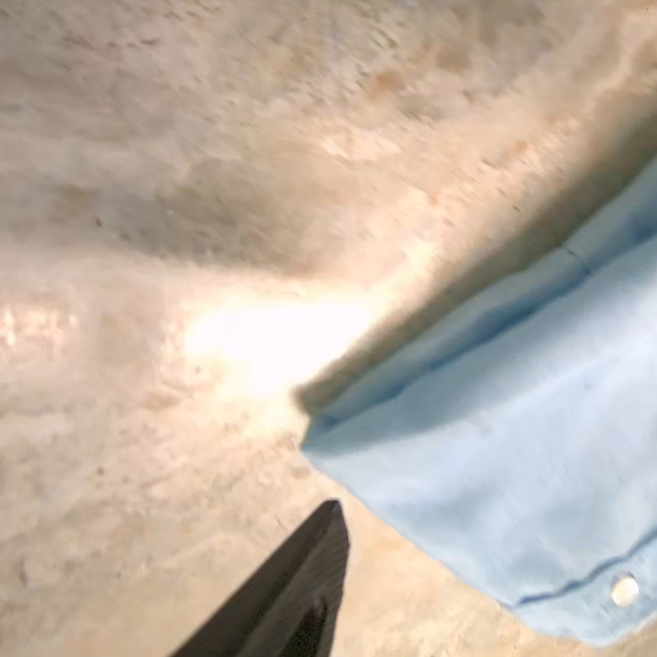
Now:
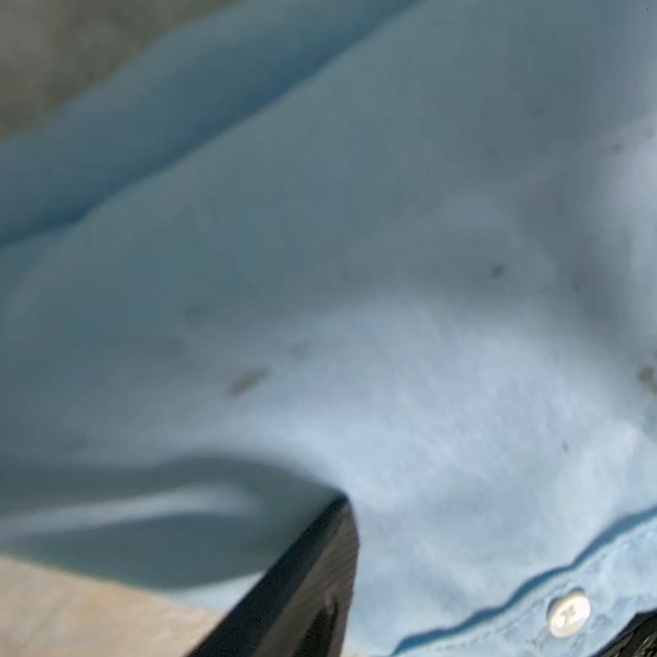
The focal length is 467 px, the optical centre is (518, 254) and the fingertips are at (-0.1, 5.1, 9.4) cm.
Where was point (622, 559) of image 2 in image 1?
out of view
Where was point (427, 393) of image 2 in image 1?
[549, 448]
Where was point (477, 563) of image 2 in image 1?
[570, 551]
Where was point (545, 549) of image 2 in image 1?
[610, 545]
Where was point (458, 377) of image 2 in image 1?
[565, 440]
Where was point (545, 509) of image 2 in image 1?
[609, 519]
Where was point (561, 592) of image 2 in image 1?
[619, 574]
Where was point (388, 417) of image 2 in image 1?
[528, 462]
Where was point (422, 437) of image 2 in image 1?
[544, 473]
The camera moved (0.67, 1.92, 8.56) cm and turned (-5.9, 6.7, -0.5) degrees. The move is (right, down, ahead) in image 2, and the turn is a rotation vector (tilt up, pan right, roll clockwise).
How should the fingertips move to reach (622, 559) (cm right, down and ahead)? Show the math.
Same point in image 1: out of view, so can't triangulate
Depth by eye ≈ 14.4 cm
Right of the camera ≈ 3.2 cm
Down from the camera ≈ 8.8 cm
Offset = (right, down, depth) - fingertips = (3.2, 8.8, 14.4) - (-0.1, 5.1, 9.4) = (3.3, 3.7, 5.0) cm
Is that point where the fingertips would close? no
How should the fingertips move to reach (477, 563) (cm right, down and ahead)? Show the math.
Same point in image 1: (570, 551)
Lens distortion: small, but non-square pixels can throw off triangulation
Depth by eye ≈ 12.1 cm
Right of the camera ≈ -1.1 cm
Down from the camera ≈ 7.5 cm
Offset = (right, down, depth) - fingertips = (-1.1, 7.5, 12.1) - (-0.1, 5.1, 9.4) = (-1.0, 2.4, 2.7) cm
Is that point where the fingertips would close? no
